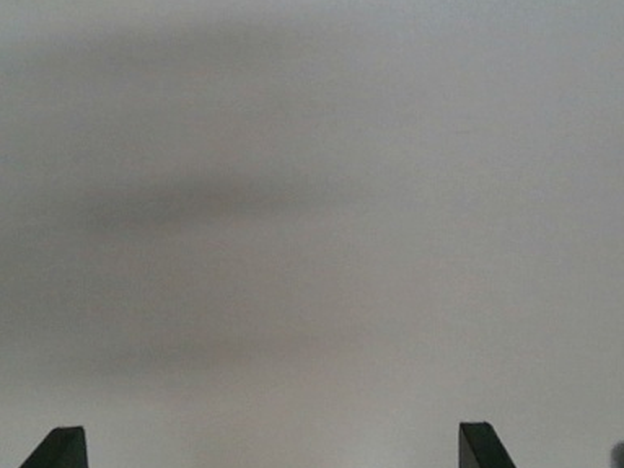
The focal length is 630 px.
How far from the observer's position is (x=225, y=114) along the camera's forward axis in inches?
18.36

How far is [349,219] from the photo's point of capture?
0.497m

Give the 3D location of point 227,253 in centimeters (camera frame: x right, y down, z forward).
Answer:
(-6.8, 1.5, 50.9)

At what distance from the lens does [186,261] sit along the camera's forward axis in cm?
51.3

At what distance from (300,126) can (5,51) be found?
0.221 metres

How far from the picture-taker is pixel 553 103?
0.461m

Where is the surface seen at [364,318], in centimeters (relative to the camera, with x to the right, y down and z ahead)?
(4.4, 7.0, 53.1)

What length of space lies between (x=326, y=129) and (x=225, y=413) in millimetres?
271

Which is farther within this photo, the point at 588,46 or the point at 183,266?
the point at 183,266

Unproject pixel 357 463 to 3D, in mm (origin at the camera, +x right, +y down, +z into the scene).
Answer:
(42, 211, 588)

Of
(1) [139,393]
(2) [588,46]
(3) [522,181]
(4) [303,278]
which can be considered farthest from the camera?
(1) [139,393]

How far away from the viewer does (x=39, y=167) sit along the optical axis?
48.4 cm

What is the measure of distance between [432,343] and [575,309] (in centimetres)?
12.2

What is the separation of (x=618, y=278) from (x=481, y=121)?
17.8cm

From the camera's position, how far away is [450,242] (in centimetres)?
50.3

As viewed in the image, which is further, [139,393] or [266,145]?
[139,393]

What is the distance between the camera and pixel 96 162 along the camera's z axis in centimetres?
48.2

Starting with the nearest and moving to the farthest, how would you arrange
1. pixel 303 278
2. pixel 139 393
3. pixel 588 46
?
pixel 588 46 < pixel 303 278 < pixel 139 393

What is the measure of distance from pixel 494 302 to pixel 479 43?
8.29 inches

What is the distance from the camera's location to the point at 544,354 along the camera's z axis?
0.542 metres

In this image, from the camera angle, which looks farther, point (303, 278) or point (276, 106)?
point (303, 278)

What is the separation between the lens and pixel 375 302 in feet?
1.721

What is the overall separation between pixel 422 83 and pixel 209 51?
15.7 cm
